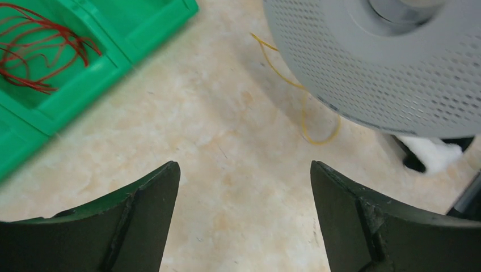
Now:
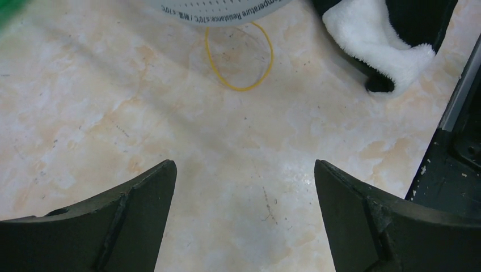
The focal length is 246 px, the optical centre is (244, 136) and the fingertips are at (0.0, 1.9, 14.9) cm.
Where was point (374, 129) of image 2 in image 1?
[402, 195]
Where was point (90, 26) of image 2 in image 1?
[211, 67]
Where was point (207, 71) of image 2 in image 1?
[289, 122]
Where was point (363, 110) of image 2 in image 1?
[397, 179]
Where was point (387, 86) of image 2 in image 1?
[420, 167]
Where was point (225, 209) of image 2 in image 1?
[285, 227]
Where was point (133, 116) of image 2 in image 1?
[231, 144]
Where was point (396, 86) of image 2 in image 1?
[427, 169]
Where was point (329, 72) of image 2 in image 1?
[377, 144]
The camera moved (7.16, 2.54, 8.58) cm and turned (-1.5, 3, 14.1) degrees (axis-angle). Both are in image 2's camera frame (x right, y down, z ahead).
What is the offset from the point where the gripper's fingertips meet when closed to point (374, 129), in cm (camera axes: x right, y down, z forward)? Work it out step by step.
In image 1: (402, 195)
Lens distortion: small, but the point shifts too little to triangulate reliably
Depth by eye ≈ 23.3 cm
Right of the camera = (x - centre x) × depth / focal length = (374 - 244) × 23.3 / 246 = 12.3 cm
Down from the camera = (y - centre y) × depth / focal length = (129 - 136) × 23.3 / 246 = -0.7 cm
Offset = (right, down, depth) - fingertips = (12.3, -0.7, 23.3) - (0.0, 1.9, 14.9) = (12.3, -2.6, 8.4) cm
Would the fingertips close on that exact spot? no
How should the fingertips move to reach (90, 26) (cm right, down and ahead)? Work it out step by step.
In image 1: (211, 67)
Lens distortion: small
Without the rotation = (211, 67) rotated by (1.5, -3, -14.1) degrees = (181, 71)
Disparity in x = 181 - 90 = 91 px
Pixels from centre = 181 - 244 = -63 px
Depth = (focal length × move right - pixels from centre × move ahead) / disparity = (246 × 7.16 - (-63) × 8.58) / 91 = (1761.36 - (-540.54)) / 91 = 2301.9 / 91 = 25.3 cm
Right of the camera ≈ -16.1 cm
Down from the camera ≈ -11.5 cm
Offset = (right, down, depth) - fingertips = (-16.1, -11.5, 25.3) - (0.0, 1.9, 14.9) = (-16.1, -13.4, 10.4) cm
Would the fingertips close on that exact spot? no
